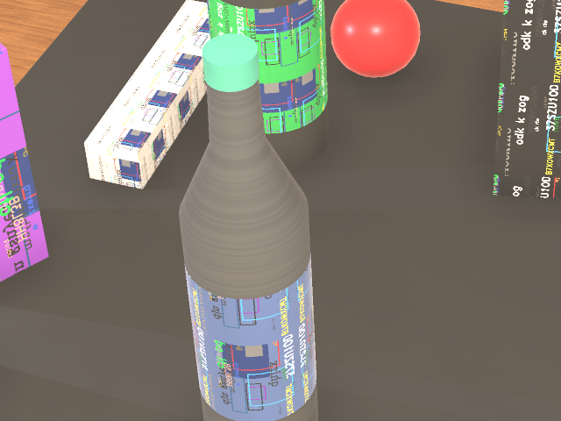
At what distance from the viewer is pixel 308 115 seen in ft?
3.922

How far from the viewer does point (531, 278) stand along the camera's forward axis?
1.119 m

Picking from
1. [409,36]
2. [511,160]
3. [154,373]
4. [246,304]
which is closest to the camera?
[246,304]

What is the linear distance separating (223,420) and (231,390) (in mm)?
34

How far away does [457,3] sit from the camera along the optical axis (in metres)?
2.889

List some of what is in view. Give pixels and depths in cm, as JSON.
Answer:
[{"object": "box", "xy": [152, 103], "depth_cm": 123.3}]

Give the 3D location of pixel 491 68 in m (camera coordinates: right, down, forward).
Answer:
(0.178, -0.119, 1.309)

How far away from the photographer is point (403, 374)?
3.463ft

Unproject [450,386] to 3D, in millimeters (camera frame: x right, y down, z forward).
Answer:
(115, 118, 1046)

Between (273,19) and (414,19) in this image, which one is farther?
(414,19)

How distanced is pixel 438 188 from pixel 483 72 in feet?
0.506

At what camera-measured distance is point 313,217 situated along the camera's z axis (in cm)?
117.9

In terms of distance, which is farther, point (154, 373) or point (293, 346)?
point (154, 373)

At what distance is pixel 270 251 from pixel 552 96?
1.072 feet

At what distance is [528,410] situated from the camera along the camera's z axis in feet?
3.367

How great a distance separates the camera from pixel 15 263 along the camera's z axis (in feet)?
3.745

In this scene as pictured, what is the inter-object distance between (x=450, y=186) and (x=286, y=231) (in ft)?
1.114

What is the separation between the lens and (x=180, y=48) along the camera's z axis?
128.8 cm
